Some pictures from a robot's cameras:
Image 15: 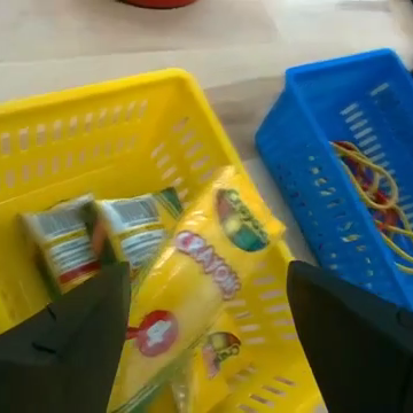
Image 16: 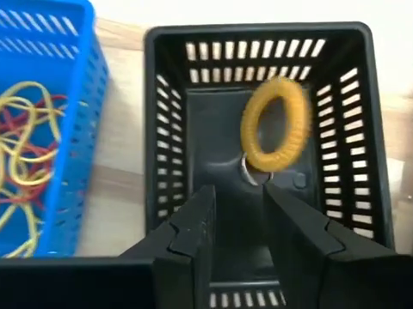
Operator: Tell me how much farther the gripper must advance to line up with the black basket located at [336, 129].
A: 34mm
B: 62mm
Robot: B
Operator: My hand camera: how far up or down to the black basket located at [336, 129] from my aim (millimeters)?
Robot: 12mm up
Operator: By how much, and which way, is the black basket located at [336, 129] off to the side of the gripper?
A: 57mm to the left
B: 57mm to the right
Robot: B
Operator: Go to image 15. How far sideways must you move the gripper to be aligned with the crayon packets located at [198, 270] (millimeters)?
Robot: 4mm to the left
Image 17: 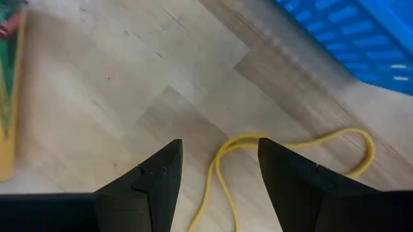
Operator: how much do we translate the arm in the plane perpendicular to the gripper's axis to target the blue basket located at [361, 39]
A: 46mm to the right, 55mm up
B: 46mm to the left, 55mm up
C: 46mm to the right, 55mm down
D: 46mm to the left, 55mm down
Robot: A
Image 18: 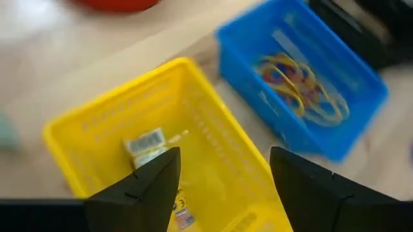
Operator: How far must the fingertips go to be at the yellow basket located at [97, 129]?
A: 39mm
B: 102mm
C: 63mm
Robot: B
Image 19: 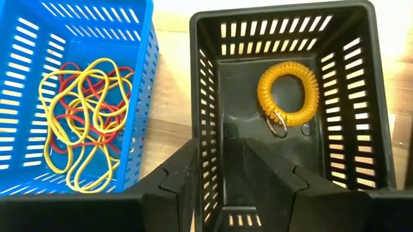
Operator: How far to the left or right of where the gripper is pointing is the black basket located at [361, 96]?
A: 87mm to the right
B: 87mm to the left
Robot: A
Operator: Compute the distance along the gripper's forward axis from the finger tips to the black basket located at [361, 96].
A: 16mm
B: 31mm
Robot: B
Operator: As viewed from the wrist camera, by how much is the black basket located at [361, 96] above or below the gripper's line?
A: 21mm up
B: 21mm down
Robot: A
